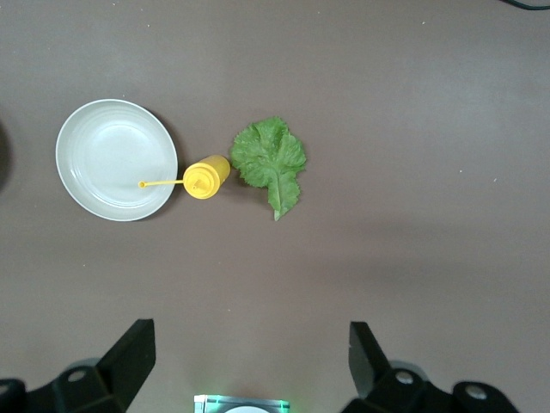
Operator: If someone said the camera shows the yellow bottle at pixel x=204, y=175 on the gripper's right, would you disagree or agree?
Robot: disagree
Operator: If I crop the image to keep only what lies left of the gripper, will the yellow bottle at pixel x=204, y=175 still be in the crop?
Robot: yes
